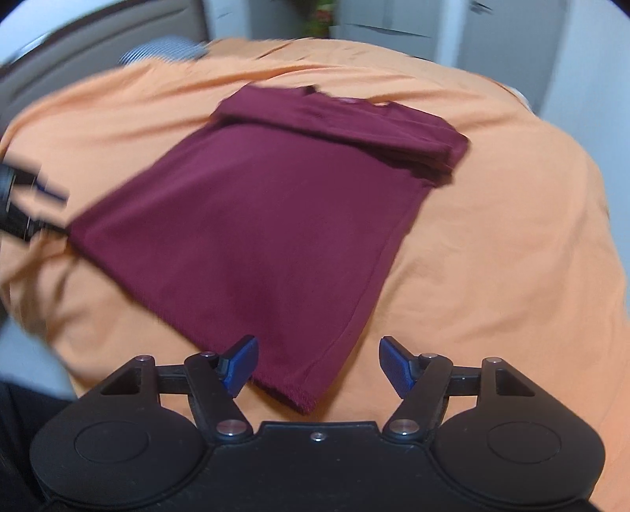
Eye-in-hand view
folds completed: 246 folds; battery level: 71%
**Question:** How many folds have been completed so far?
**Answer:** 246 folds

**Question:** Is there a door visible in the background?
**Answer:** Yes, there is a grey door in the background.

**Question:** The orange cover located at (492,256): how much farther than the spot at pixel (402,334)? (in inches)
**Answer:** 2.3

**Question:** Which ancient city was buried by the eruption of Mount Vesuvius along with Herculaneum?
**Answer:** Pompeii

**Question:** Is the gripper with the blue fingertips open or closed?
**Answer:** The gripper is open.

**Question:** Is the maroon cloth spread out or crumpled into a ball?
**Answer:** It is mostly spread out flat, with its far end folded over.

